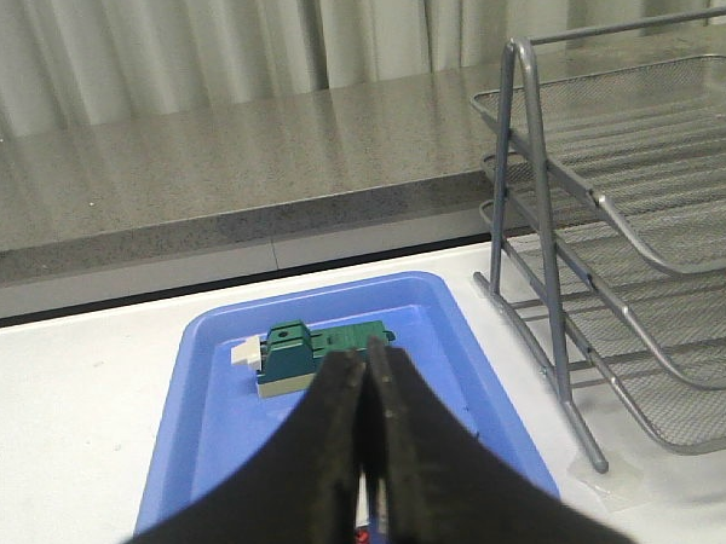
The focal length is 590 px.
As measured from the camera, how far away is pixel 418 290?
62.0cm

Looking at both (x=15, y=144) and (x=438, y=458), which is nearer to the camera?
(x=438, y=458)

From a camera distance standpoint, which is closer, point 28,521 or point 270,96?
point 28,521

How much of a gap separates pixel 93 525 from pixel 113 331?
0.272 m

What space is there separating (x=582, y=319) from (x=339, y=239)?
303 millimetres

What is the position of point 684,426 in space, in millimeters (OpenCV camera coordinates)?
(211, 101, 397)

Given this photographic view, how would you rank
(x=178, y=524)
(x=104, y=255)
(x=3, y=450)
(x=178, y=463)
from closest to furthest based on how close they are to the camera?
1. (x=178, y=524)
2. (x=178, y=463)
3. (x=3, y=450)
4. (x=104, y=255)

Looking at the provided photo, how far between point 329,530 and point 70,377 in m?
0.616

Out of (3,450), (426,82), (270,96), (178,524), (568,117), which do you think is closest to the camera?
(178,524)

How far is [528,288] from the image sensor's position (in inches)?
24.42

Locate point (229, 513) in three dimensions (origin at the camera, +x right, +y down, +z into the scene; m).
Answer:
(-0.014, 0.025, 0.064)

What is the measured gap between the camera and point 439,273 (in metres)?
0.685

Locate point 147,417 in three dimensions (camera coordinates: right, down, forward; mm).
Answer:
(-191, 129, 534)

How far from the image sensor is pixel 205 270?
0.716 m

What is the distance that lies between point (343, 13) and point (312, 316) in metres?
0.777

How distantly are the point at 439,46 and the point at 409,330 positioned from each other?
31.89 inches

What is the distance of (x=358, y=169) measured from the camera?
2.472 feet

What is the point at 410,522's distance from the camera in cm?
6.7

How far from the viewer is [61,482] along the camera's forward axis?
479 mm

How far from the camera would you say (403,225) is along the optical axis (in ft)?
2.363

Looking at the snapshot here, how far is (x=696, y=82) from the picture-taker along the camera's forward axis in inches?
23.78

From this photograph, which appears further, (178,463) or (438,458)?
(178,463)

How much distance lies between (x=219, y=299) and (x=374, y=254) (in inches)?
7.64
